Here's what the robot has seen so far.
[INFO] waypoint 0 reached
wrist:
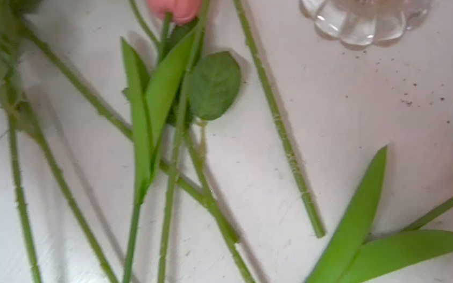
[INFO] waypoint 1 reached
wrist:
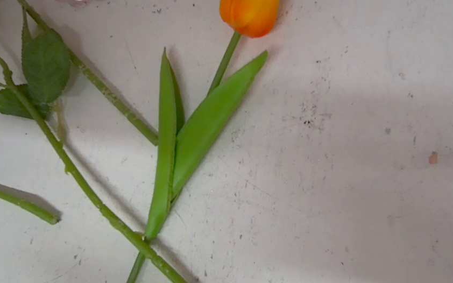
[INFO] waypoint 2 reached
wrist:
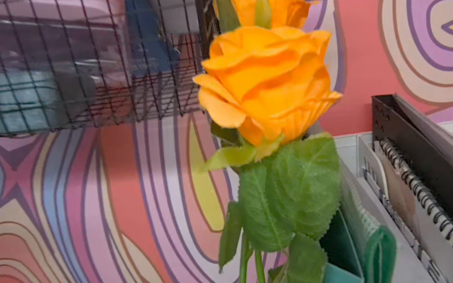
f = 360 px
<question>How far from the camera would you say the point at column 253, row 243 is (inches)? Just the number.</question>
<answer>8.3</answer>
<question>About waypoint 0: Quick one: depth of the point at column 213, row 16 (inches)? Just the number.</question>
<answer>10.8</answer>
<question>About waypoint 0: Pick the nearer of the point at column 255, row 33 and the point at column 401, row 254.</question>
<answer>point at column 401, row 254</answer>
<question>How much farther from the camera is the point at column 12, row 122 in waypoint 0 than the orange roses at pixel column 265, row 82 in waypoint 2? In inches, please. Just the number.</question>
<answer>3.6</answer>
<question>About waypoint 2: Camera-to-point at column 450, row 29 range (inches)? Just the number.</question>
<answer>14.6</answer>
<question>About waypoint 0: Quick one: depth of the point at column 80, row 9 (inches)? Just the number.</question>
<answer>11.7</answer>
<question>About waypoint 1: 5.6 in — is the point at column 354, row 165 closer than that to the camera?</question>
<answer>no</answer>
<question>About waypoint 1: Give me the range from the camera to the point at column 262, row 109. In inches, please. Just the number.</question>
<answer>8.9</answer>
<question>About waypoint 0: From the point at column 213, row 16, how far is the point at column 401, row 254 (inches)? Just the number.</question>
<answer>7.9</answer>
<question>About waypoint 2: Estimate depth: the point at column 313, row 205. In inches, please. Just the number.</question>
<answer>6.8</answer>
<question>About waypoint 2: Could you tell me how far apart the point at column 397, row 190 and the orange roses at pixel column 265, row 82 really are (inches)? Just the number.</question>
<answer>7.1</answer>
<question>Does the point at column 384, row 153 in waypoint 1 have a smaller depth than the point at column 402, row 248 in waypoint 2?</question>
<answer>yes</answer>
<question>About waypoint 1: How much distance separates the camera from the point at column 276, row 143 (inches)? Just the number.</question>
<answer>8.6</answer>
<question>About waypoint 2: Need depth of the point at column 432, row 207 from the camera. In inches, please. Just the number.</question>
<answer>8.7</answer>
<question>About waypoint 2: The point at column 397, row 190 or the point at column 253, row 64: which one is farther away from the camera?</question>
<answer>point at column 397, row 190</answer>
